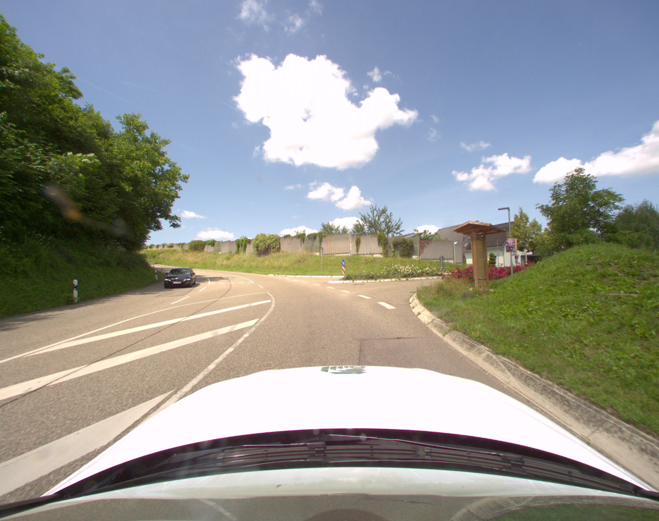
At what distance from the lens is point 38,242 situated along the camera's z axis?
13.4 m

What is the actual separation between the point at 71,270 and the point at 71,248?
276 cm

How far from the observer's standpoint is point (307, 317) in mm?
7908

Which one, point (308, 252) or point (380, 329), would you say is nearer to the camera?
point (380, 329)

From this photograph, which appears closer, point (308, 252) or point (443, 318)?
point (443, 318)

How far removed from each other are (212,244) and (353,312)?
8091 cm

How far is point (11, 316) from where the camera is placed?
10044 mm

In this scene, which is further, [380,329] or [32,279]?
[32,279]

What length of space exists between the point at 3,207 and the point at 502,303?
1929cm

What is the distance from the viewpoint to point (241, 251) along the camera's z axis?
65930 millimetres

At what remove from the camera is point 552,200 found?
64.5 feet

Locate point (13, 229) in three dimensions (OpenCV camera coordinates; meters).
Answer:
(-14.25, -1.37, 12.91)

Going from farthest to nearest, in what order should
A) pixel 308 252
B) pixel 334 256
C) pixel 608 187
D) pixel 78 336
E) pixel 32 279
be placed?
pixel 308 252 → pixel 334 256 → pixel 608 187 → pixel 32 279 → pixel 78 336

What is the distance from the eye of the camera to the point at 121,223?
79.5 ft

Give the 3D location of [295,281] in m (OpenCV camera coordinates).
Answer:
(-3.04, 1.89, 24.59)

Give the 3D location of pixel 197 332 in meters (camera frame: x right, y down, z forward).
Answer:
(-3.06, 1.65, 6.48)

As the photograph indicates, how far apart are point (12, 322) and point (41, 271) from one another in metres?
6.07

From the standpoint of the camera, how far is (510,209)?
16928mm

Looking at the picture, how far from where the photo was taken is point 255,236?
188 feet

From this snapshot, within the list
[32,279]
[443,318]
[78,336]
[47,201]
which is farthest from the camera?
[47,201]

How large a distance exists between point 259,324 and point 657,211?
8751 centimetres

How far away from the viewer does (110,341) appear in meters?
6.20

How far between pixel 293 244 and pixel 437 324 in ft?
146
